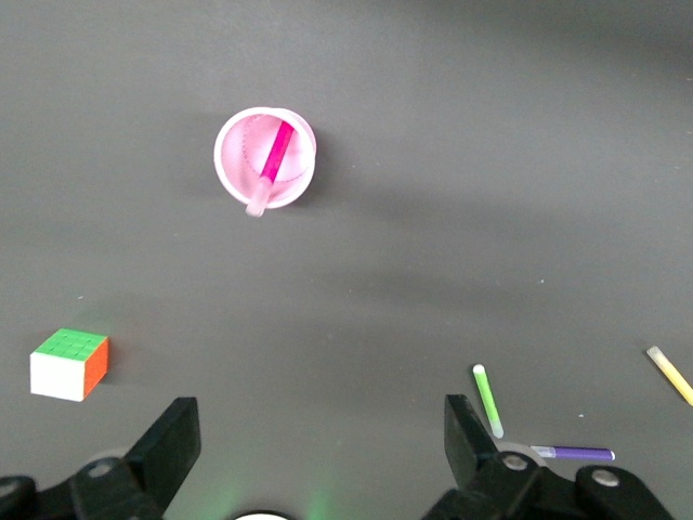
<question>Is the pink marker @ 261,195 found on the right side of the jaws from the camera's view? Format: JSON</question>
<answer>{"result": false}</answer>
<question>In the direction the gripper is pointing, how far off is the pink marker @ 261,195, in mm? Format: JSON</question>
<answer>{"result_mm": 238}</answer>
